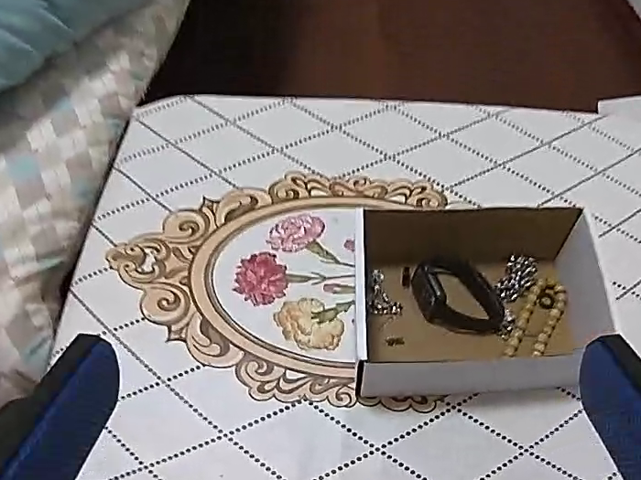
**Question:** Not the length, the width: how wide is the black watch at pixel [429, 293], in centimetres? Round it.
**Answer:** 7 centimetres

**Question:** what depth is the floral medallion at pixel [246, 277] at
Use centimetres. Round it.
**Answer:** 44 centimetres

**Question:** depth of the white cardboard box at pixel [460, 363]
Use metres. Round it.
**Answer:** 0.33 metres

